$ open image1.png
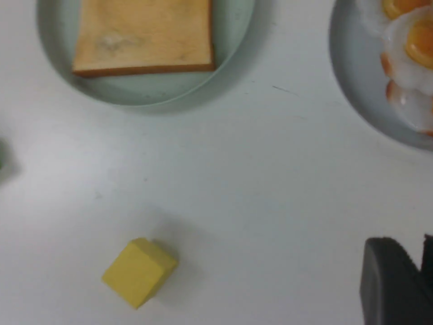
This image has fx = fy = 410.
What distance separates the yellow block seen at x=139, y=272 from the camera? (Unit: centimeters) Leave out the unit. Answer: 30.0
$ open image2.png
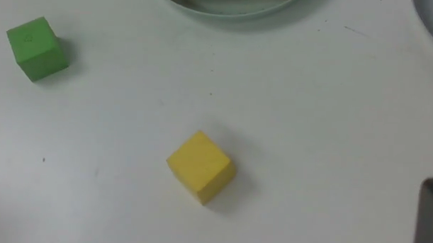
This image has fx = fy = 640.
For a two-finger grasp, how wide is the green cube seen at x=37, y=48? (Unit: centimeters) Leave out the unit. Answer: 3.9
